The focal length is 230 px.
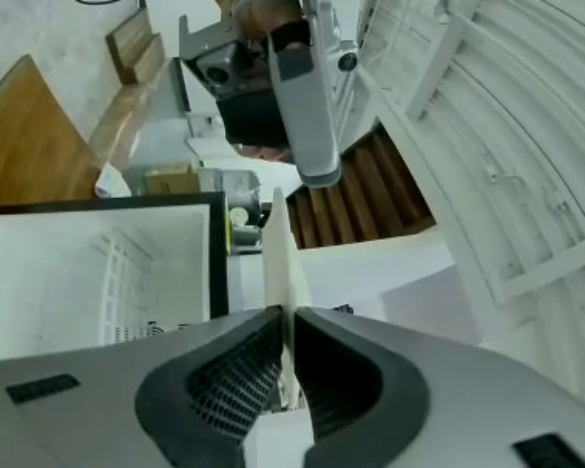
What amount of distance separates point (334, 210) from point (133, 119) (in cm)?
249.4

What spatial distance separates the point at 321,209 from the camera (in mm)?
3179

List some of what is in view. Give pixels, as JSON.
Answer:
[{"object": "fridge", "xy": [50, 289]}, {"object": "plate", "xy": [275, 258]}]

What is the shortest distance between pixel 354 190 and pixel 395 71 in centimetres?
154.3

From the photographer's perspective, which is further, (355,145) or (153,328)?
(355,145)

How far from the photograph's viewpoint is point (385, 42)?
7.269ft

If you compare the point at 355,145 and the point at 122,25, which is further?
the point at 355,145

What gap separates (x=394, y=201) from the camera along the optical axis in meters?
2.439

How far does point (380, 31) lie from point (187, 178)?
3043 millimetres

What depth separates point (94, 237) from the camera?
0.350 meters

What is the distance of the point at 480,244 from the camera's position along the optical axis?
1.454 meters

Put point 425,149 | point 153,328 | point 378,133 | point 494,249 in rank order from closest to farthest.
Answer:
point 153,328
point 494,249
point 425,149
point 378,133

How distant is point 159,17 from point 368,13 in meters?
2.896

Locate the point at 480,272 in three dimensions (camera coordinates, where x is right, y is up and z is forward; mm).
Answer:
(1316, -317, 1413)

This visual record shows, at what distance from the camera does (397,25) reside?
1.871 m

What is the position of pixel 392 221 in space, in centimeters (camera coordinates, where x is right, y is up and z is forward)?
(106.3, 11.0, 237.7)

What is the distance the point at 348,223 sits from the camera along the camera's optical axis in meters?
2.852

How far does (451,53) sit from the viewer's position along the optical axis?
1.398 metres
